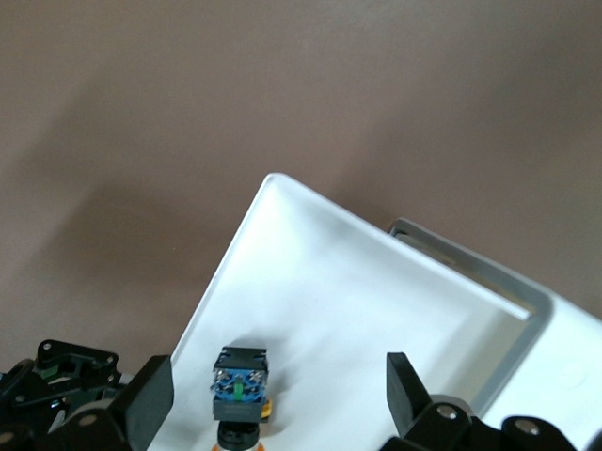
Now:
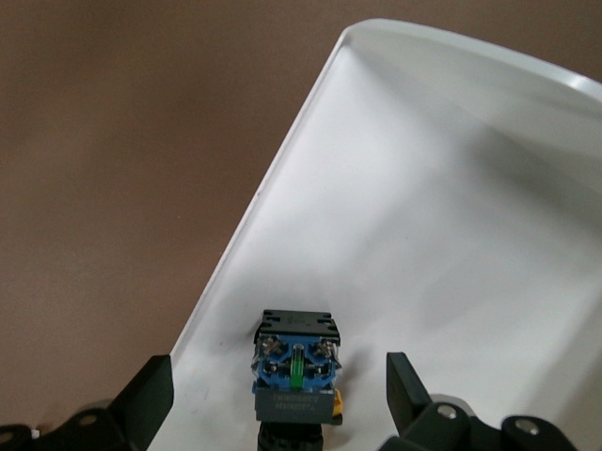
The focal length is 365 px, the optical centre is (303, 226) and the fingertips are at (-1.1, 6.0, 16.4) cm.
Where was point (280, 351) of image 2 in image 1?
[228, 378]
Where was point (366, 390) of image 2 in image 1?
[292, 398]
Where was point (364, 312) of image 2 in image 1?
[289, 348]
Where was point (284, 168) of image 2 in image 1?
[232, 260]
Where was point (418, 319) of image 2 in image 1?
[326, 352]
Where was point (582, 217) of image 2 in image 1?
[434, 288]
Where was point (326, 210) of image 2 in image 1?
[262, 284]
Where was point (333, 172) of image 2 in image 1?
[265, 260]
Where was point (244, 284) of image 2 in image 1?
[209, 330]
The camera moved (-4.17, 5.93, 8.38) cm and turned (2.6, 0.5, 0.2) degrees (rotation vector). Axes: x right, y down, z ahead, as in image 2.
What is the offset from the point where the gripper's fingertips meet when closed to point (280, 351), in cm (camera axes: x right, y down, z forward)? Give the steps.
Same point in image 1: (228, 378)
Lens distortion: small
Corrected for the turn = (228, 378) rotated by (-2.6, -0.5, -0.2) degrees = (224, 398)
Shift in x = 224 - 280 = -56 px
Pixels from centre = 224 - 303 = -79 px
Depth = (focal length * move right - pixels from centre * move ahead) / shift = (365 * (-4.17) - (-79) * 8.38) / (-56) = (-1522.05 - (-662.02)) / (-56) = -860.03 / (-56) = 15.4 cm
Right of the camera = (x - centre x) * depth / focal length = (280 - 303) * 15.4 / 365 = -1.0 cm
Down from the camera = (y - centre y) * depth / focal length = (351 - 226) * 15.4 / 365 = 5.3 cm
Offset = (right, down, depth) - fingertips = (-1.0, 5.3, 15.4) - (-1.1, 6.0, 16.4) = (0.1, -0.7, -1.0) cm
If I closed now, would that point be between the fingertips? yes
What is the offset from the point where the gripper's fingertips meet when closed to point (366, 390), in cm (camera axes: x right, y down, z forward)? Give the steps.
Same point in image 1: (292, 398)
Lens distortion: small
Corrected for the turn = (292, 398) rotated by (-2.6, -0.5, -0.2) degrees = (289, 419)
Shift in x = 289 - 366 = -77 px
Pixels from centre = 289 - 303 = -14 px
Depth = (focal length * move right - pixels from centre * move ahead) / shift = (365 * (-4.17) - (-14) * 8.38) / (-77) = (-1522.05 - (-117.32)) / (-77) = -1404.73 / (-77) = 18.2 cm
Right of the camera = (x - centre x) * depth / focal length = (366 - 303) * 18.2 / 365 = 3.1 cm
Down from the camera = (y - centre y) * depth / focal length = (390 - 226) * 18.2 / 365 = 8.2 cm
Offset = (right, down, depth) - fingertips = (3.1, 8.2, 18.2) - (-1.1, 6.0, 16.4) = (4.2, 2.2, 1.8) cm
If I closed now, would that point be between the fingertips? no
